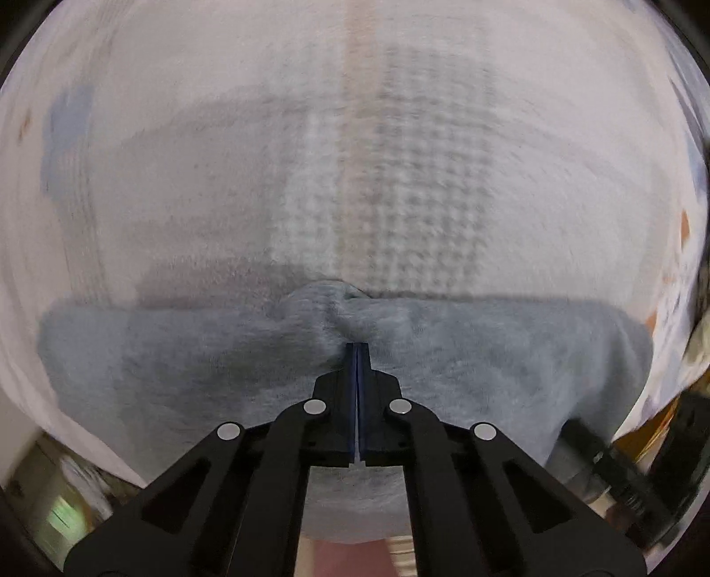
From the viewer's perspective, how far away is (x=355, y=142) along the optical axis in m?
0.101

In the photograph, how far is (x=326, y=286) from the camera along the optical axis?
12.1cm

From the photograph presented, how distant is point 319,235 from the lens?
0.113 m

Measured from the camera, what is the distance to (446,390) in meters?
0.132

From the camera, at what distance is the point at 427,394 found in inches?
5.15

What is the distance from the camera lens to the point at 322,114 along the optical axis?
0.097 metres

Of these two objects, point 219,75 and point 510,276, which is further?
point 510,276

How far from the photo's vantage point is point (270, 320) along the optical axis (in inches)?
4.84

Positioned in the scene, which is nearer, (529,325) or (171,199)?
(171,199)

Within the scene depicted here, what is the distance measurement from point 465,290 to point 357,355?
6.1 centimetres

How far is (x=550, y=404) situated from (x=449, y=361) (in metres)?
0.103

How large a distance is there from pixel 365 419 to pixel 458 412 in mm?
84

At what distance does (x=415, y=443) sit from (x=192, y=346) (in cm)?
11.8

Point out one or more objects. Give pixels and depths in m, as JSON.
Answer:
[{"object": "grey garment", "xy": [488, 355], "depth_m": 0.134}, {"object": "white patterned bed cover", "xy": [399, 155], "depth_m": 0.104}]

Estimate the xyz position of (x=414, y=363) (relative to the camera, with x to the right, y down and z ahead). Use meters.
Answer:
(0.029, 0.037, 0.128)

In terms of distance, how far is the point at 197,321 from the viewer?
0.122 metres

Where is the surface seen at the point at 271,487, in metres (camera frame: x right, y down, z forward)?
(-0.019, 0.045, 0.048)

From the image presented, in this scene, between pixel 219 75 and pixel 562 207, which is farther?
pixel 562 207
